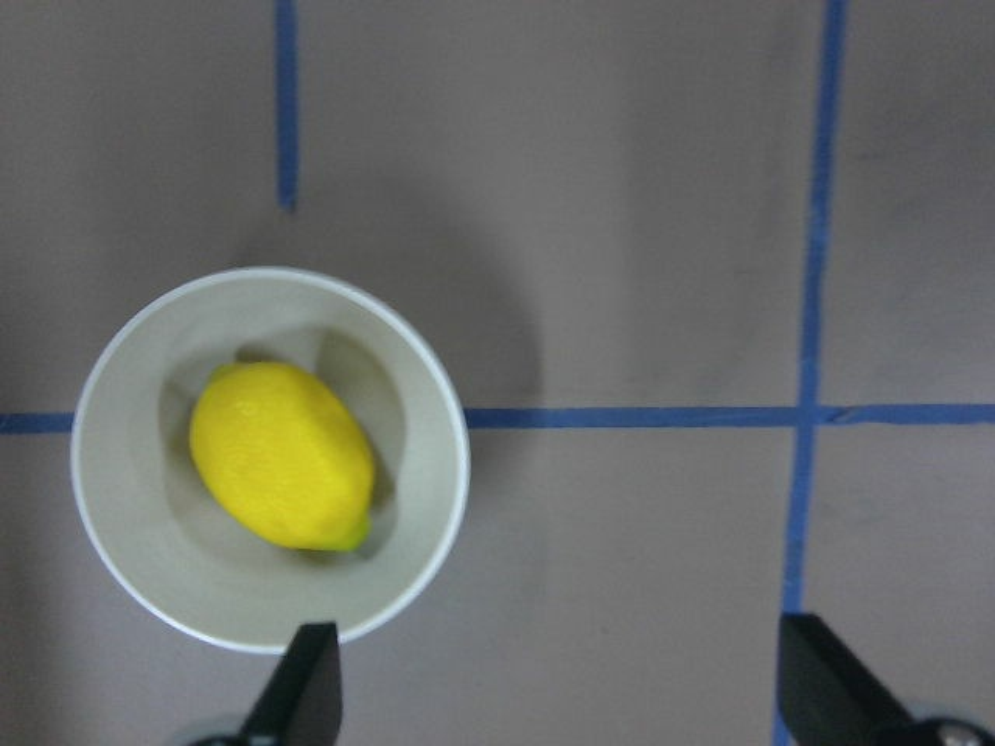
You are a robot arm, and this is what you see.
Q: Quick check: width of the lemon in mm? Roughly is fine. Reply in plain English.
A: Best guess: 73 mm.
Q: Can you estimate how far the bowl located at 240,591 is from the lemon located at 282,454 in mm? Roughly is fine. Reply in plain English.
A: Just about 69 mm.
